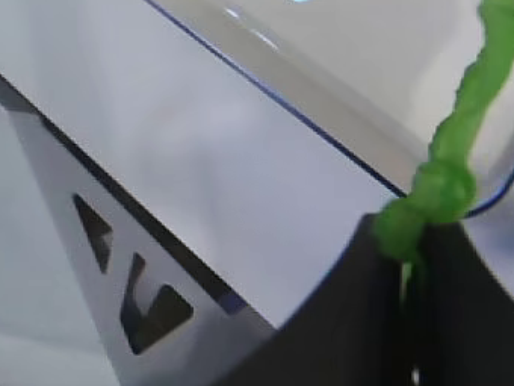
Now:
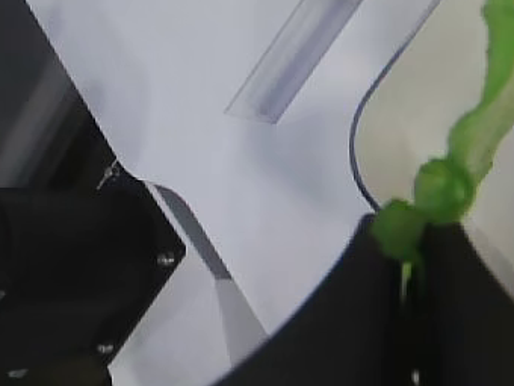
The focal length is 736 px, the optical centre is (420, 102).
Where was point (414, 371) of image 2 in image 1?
on the gripper
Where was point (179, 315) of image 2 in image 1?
out of view
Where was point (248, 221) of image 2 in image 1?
[21, 37]
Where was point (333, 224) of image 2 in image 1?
[90, 14]
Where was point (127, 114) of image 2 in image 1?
out of view
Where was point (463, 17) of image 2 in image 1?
out of view
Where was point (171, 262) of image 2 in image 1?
out of view
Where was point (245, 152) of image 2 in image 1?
out of view
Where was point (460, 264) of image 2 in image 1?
on the gripper
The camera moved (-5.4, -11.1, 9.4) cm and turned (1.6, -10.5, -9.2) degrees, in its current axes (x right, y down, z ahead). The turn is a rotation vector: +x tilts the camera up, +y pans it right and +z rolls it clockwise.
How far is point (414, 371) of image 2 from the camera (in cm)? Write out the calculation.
Same point in image 1: it moves with the camera, so can't triangulate
Estimated depth ≈ 11.7 cm
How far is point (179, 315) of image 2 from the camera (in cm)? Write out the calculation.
Same point in image 1: out of view, so can't triangulate
Estimated depth ≈ 41.4 cm
